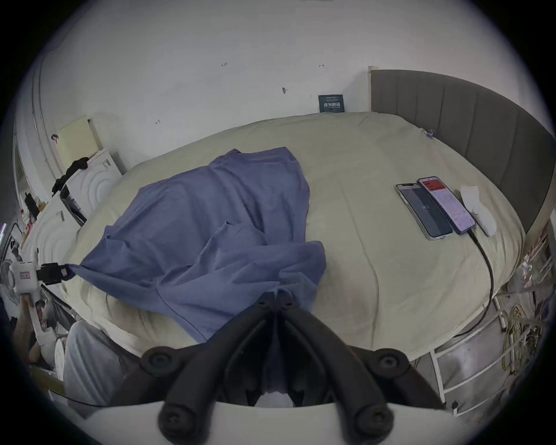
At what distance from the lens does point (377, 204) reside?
10.43 inches

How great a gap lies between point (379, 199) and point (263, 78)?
105.8 centimetres

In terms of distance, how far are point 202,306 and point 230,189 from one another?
0.796 ft

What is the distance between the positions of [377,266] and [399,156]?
0.355m

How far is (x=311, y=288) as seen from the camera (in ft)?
0.532

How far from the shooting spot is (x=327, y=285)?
0.194m

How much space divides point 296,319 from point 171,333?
0.731 ft

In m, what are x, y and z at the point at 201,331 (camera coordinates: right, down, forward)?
(-0.088, 0.124, 0.149)

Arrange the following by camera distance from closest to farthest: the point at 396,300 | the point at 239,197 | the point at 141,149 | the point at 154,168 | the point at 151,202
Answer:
the point at 396,300 < the point at 239,197 < the point at 151,202 < the point at 154,168 < the point at 141,149

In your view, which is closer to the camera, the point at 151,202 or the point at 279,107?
the point at 151,202

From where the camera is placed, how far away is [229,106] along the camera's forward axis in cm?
90.3

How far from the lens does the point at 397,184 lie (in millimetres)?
289

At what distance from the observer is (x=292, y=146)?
485 mm

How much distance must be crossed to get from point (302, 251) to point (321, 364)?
0.142 metres

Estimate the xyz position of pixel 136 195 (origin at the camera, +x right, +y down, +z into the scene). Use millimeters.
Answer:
(-560, -107, 490)

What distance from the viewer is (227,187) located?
0.346 m

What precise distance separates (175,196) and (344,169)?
430 mm

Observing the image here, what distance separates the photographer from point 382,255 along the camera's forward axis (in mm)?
201

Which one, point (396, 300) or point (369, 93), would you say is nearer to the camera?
point (396, 300)

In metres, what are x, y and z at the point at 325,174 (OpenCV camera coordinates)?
(0.105, -0.108, 0.349)

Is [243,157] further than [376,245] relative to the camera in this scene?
Yes

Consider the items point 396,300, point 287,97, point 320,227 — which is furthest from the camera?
point 287,97

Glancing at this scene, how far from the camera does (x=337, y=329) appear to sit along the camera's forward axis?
155 mm
